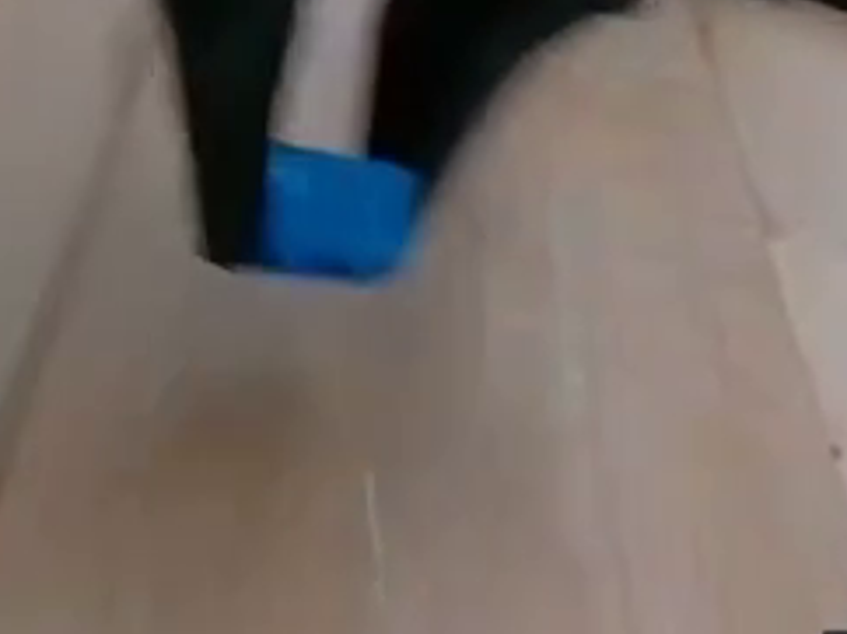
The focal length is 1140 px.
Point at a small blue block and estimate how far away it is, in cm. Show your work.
Position in the image: (341, 197)
Edge pixels: (327, 279), (348, 155)
Size in pixels = √((348 − 327)² + (279 − 155)²) = 126 px
Actual size ≈ 2.4 cm
Depth = focal length × actual size ÷ size in pixels = 1140 × 2.4 ÷ 126 = 21.7 cm
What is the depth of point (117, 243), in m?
0.258
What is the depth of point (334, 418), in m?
0.243
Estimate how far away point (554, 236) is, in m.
0.317
